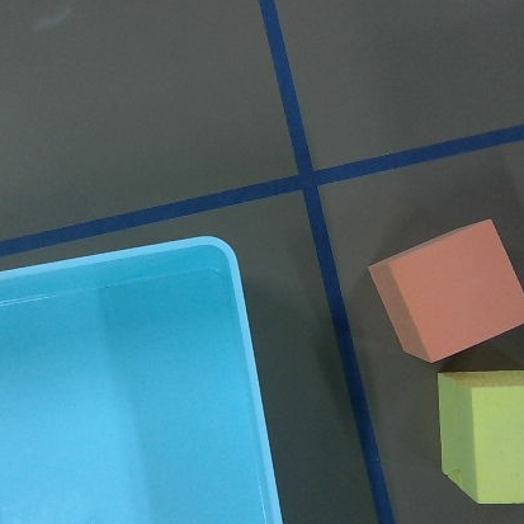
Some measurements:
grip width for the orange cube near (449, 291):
7.8 cm
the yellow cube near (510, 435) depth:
32.6 cm
